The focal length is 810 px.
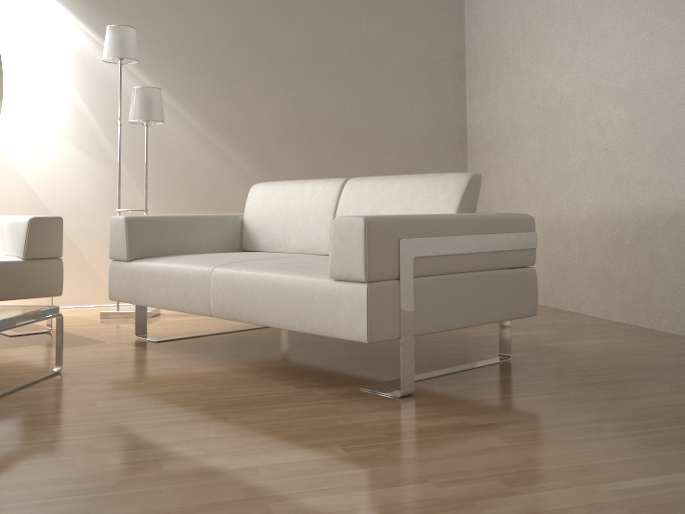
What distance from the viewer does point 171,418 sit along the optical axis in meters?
2.47

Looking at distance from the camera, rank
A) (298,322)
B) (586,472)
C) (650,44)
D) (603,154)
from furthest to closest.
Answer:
1. (603,154)
2. (650,44)
3. (298,322)
4. (586,472)

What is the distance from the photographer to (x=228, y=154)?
5427 millimetres

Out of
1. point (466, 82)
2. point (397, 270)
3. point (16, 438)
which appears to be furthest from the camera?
point (466, 82)

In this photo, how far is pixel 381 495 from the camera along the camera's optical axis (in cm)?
179

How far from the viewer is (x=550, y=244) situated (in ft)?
15.9

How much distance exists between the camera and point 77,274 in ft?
17.1

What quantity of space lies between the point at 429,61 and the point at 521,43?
0.90 meters

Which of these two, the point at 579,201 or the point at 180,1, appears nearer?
the point at 579,201

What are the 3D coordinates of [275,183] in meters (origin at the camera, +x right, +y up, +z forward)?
(-0.33, 0.36, 4.03)

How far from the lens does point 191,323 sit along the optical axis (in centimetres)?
442

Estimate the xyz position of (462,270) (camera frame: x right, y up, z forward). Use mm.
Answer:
(416, -46, 2832)

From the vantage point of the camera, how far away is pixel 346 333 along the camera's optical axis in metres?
2.62

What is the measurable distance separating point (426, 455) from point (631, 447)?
0.52 m

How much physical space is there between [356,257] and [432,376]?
636mm

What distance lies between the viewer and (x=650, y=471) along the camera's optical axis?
1.90 metres

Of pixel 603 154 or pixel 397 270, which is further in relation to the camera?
pixel 603 154

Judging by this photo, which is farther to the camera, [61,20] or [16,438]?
[61,20]

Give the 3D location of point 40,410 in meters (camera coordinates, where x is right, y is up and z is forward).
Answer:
(-0.92, -0.46, 2.60)

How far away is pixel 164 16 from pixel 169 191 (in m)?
1.15

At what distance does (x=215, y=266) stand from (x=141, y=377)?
491 millimetres

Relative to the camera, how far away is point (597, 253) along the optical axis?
4378mm

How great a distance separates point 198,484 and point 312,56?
4113 millimetres
